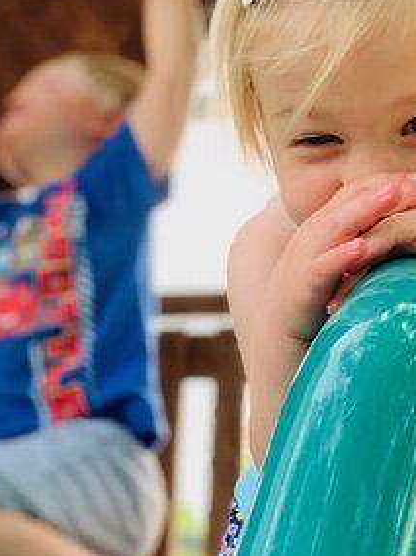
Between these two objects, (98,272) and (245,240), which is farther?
(98,272)

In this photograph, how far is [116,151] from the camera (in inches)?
53.7

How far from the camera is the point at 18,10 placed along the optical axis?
3303 mm

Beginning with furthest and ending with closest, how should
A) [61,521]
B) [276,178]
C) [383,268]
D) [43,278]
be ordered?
[43,278] → [61,521] → [276,178] → [383,268]

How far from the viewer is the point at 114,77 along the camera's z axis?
166 cm

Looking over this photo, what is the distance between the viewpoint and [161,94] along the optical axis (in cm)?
133

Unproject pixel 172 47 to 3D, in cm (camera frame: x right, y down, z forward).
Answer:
(-5, -30, 134)

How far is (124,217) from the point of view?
137 centimetres

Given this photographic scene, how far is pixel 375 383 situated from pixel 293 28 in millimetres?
207

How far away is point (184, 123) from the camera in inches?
54.2

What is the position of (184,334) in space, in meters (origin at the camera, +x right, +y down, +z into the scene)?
(-0.04, 0.10, 1.89)

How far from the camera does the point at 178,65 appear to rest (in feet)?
4.36

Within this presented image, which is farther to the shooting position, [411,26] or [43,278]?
[43,278]

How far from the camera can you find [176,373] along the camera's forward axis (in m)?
1.86

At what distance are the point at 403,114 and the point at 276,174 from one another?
8 centimetres

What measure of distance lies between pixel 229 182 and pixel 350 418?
0.40m

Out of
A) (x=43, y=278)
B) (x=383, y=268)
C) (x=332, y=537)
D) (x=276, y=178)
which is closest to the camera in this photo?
(x=332, y=537)

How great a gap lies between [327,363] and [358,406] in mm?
24

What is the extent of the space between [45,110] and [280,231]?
1.11m

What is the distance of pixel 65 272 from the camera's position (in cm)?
136

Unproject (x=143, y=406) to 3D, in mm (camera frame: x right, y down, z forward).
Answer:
(-79, 156, 1282)

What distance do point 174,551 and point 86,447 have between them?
697 millimetres

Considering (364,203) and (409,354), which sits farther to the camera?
(364,203)
